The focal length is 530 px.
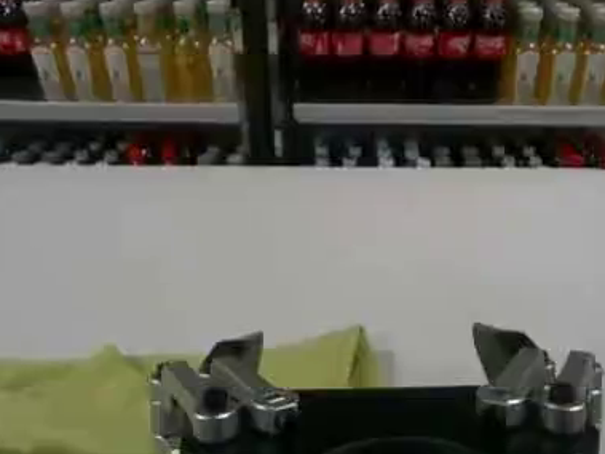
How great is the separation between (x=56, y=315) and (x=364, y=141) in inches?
40.13

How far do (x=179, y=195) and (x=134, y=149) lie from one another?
71.9cm

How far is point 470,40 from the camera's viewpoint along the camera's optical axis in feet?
3.405

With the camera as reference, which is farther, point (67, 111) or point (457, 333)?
point (67, 111)

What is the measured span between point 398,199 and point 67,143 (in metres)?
1.078

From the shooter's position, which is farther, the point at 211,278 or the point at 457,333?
the point at 211,278

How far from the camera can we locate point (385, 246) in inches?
18.81

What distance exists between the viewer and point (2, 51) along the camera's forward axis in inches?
45.05

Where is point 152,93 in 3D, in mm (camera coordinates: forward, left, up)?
(1154, 312, 280)

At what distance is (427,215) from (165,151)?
84.1 centimetres

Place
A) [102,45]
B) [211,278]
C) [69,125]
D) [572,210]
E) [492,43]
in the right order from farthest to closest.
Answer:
1. [69,125]
2. [102,45]
3. [492,43]
4. [572,210]
5. [211,278]

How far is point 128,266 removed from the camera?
0.467 metres

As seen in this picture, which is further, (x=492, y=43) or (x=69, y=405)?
(x=492, y=43)

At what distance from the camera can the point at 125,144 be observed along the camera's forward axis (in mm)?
1347

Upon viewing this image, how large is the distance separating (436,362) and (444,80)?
2.862 ft

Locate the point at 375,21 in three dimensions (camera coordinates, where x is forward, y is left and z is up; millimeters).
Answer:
(1051, -149, 411)

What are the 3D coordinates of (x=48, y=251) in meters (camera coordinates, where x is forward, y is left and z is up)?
(0.491, 0.222, -0.022)

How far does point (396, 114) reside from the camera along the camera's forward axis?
1094mm

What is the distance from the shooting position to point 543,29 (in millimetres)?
1050

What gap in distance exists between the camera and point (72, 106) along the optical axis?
1158 mm

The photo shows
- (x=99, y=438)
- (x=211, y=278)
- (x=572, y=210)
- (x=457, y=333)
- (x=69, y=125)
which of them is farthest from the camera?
(x=69, y=125)

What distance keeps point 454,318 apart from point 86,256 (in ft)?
1.045

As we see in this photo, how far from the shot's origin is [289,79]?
1.099 metres
